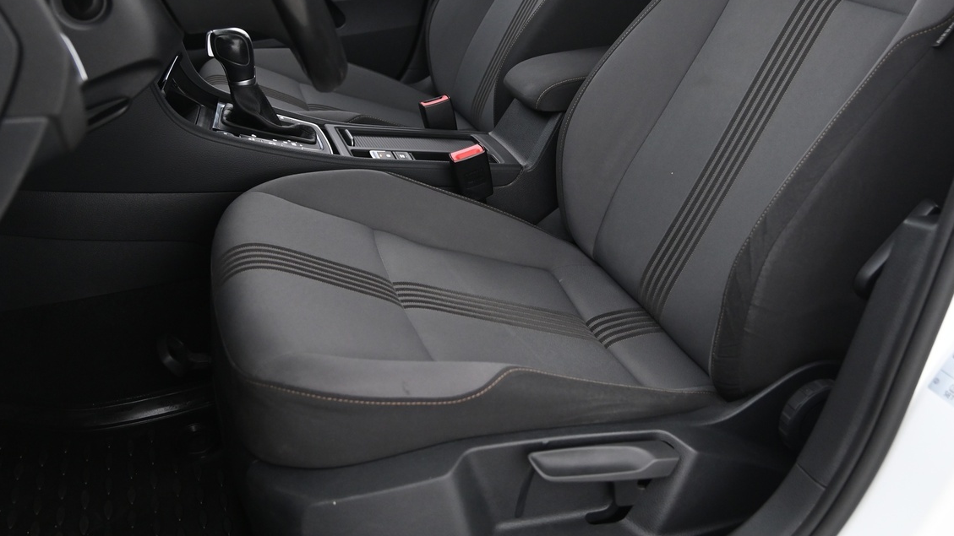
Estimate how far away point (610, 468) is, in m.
0.860
